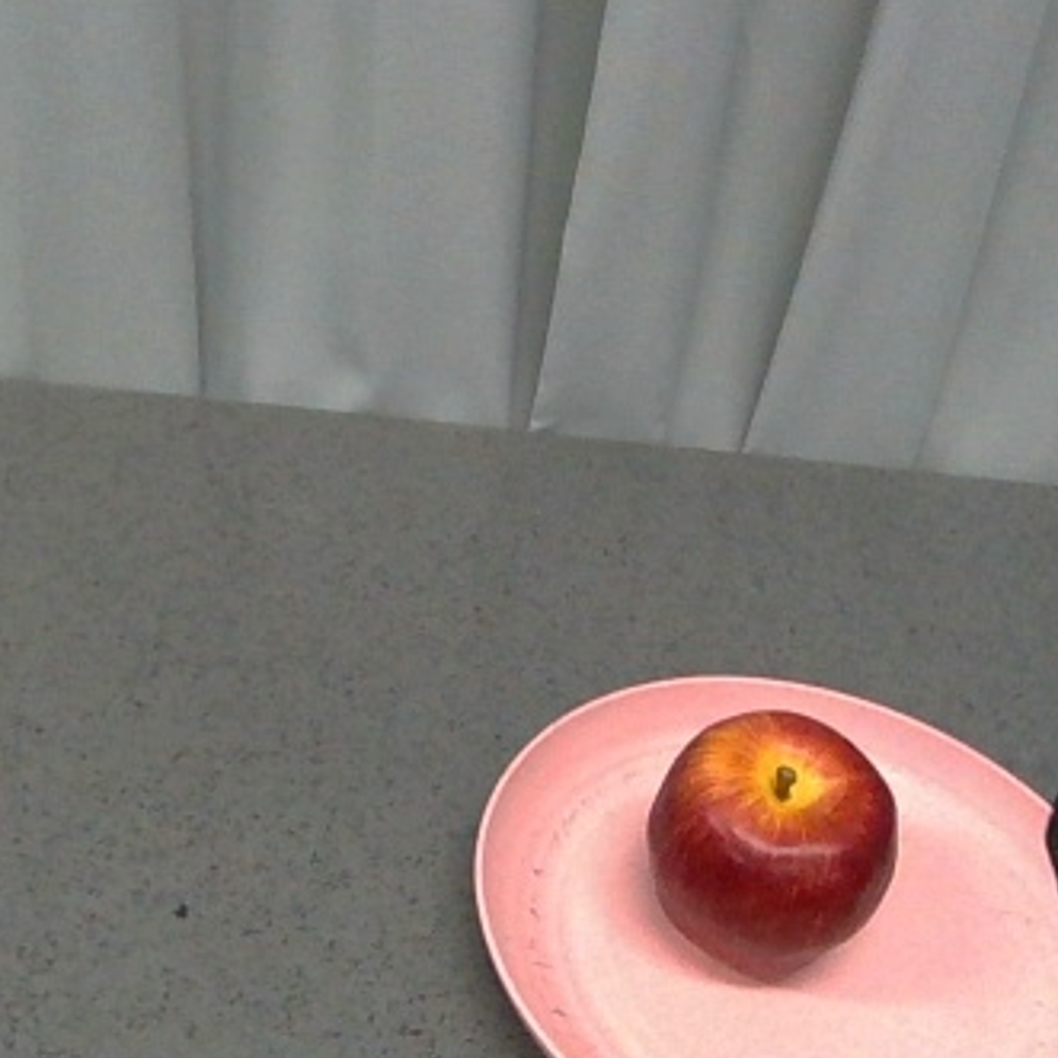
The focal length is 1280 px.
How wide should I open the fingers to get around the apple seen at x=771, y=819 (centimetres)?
7.3

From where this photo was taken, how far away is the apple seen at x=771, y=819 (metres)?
0.398

